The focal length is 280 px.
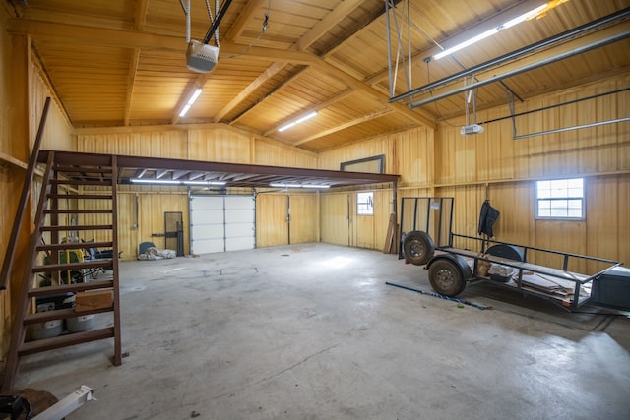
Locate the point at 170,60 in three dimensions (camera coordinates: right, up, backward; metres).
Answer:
(-3.51, 3.65, -6.75)

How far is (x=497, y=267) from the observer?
5.40 m

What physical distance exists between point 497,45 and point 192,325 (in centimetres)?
862

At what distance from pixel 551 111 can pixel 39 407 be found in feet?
35.6

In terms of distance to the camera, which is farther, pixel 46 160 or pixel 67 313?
pixel 46 160

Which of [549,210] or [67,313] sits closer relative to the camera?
[67,313]

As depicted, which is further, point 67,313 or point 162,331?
point 162,331

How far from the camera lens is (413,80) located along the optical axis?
803 centimetres

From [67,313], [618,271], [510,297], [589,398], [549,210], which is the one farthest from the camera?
[549,210]

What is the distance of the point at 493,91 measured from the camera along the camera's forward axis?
818 cm

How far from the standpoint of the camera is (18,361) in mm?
3115

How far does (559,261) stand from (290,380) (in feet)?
26.6

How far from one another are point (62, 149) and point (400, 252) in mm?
10943

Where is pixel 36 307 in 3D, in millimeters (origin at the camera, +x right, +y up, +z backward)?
(-4373, -1532, -4359)

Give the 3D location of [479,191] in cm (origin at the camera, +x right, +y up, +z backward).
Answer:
(532, 60, -895)

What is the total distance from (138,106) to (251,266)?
22.1ft

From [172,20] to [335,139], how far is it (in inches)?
356

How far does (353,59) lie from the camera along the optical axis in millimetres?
7750

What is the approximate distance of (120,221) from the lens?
11.1m

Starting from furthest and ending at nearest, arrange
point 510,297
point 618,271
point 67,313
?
1. point 510,297
2. point 618,271
3. point 67,313

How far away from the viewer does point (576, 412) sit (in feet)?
8.64

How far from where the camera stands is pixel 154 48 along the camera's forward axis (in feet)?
17.4

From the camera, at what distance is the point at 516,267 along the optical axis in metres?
4.88
